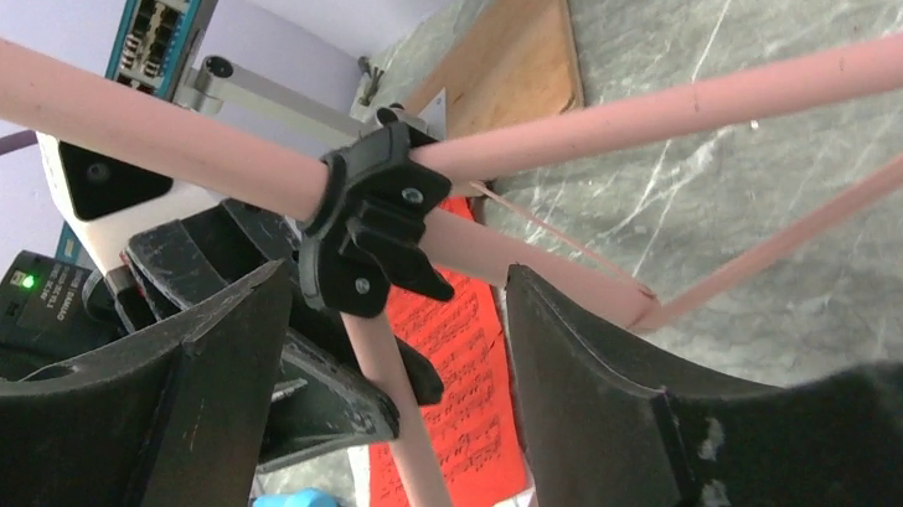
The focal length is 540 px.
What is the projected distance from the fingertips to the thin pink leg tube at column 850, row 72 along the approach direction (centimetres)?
2.2 centimetres
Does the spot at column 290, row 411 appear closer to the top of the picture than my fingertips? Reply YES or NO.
NO
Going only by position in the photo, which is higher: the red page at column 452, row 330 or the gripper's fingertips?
the gripper's fingertips
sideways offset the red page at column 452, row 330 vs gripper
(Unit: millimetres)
36 millimetres to the right
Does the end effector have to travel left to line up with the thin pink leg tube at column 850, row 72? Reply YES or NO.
NO
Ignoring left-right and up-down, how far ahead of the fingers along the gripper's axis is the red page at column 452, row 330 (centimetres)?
13.6 centimetres
